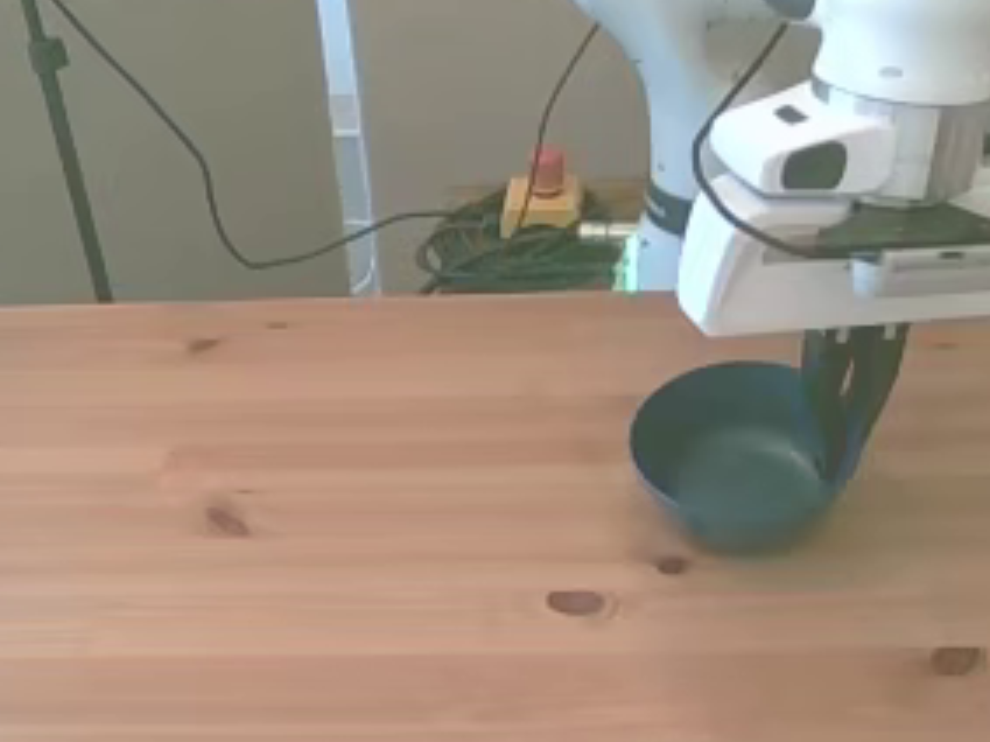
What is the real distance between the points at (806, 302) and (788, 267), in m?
0.023
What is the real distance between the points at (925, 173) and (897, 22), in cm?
7.2
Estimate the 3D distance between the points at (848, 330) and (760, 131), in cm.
12.1
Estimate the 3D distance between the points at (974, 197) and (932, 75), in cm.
8.9
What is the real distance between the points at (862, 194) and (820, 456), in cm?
17.4
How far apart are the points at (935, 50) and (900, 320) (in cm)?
15.6
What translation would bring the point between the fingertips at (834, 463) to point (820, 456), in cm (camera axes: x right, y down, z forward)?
-0.9, -0.4, -0.6
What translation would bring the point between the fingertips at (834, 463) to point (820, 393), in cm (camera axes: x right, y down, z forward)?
-1.4, -3.9, -2.9
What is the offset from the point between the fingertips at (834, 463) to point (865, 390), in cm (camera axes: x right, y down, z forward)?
0.9, -4.1, -3.3
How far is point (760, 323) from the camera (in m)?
0.689
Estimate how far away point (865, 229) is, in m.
0.681
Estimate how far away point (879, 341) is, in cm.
72.3
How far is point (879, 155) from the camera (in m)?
0.636
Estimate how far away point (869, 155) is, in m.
0.636
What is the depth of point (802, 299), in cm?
68.8
